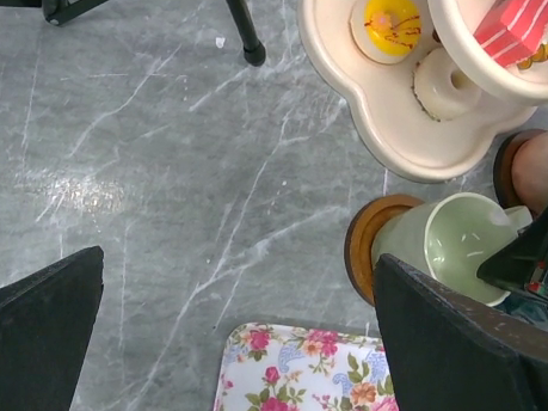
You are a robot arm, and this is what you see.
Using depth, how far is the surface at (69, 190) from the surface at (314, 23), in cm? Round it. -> 26 cm
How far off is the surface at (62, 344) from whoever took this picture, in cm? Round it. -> 12 cm
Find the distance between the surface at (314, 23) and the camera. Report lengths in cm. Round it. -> 42 cm
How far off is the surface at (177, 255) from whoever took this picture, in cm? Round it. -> 38 cm
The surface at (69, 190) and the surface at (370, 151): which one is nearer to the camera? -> The surface at (69, 190)
